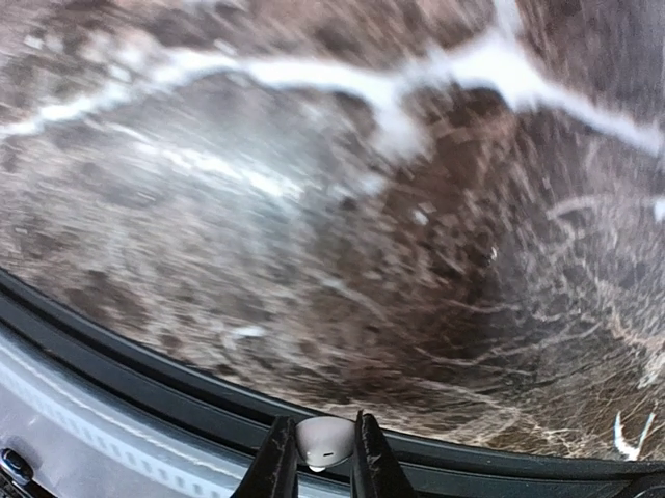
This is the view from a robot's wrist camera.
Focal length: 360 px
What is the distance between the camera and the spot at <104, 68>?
about 0.073 meters

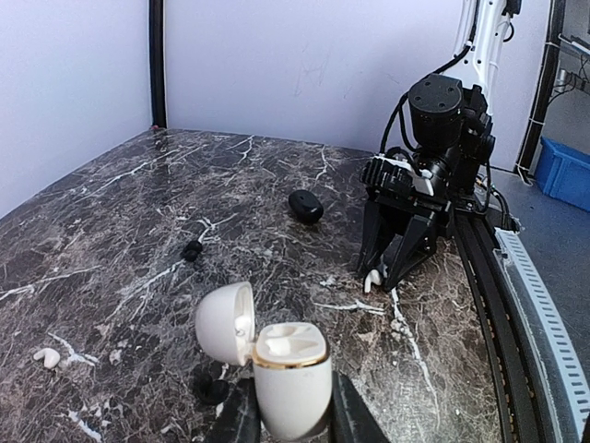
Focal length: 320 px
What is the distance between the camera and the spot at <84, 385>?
about 0.198 meters

